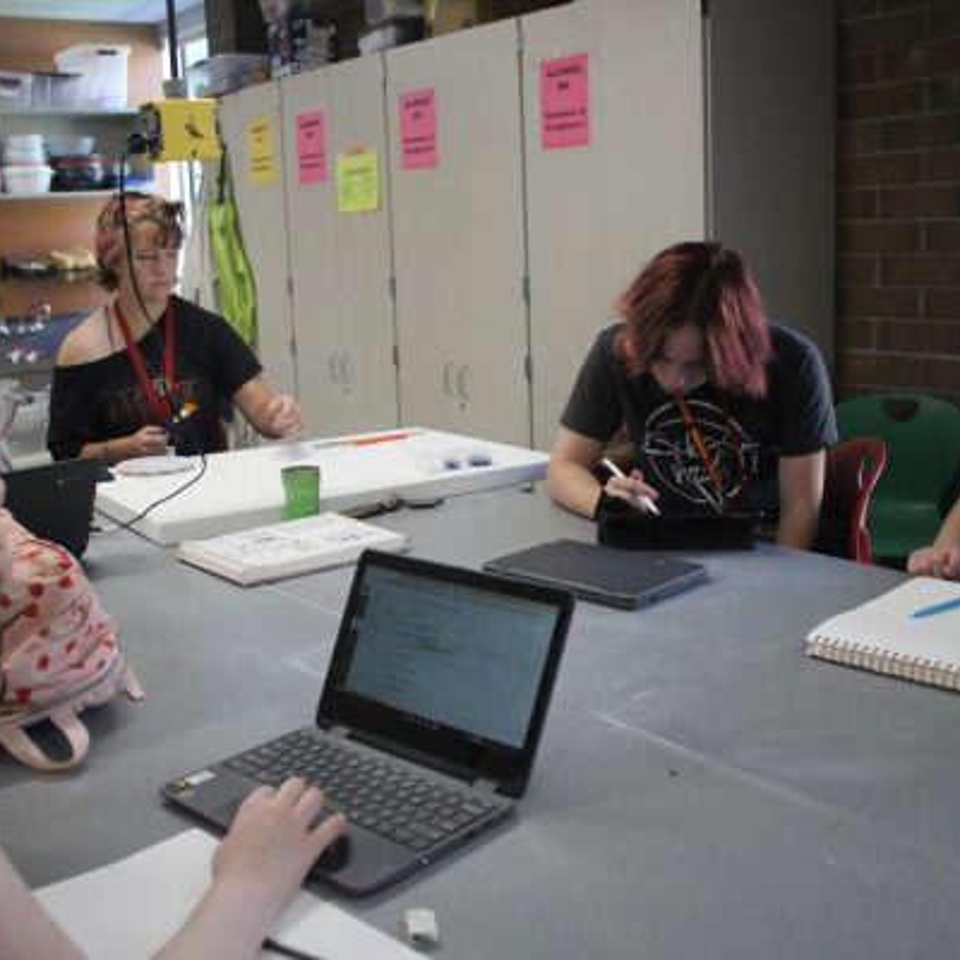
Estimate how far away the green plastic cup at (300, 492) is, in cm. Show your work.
Edges: (300, 464), (300, 518)
True size: about 9.8 cm
Size in the image = 518 - 464 = 54 px
Focal length: about 1250 px
Depth = focal length * true size / size in the image = 1250 * 9.8 / 54 = 226.9 cm
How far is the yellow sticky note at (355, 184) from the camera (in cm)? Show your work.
Edges: (357, 151), (357, 213)
True size: about 21.3 cm
Size in the image = 213 - 151 = 62 px
Depth = focal length * true size / size in the image = 1250 * 21.3 / 62 = 429.4 cm
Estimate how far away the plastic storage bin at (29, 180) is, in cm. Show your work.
Edges: (0, 181), (52, 180)
True size: about 22.5 cm
Size in the image = sqrt((52 - 0)^2 + (181 - 180)^2) = 52 px
Depth = focal length * true size / size in the image = 1250 * 22.5 / 52 = 540.9 cm
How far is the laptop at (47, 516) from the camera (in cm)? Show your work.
Edges: (1, 474), (105, 474)
True size: about 16.0 cm
Size in the image = 105 - 1 = 104 px
Depth = focal length * true size / size in the image = 1250 * 16.0 / 104 = 192.3 cm
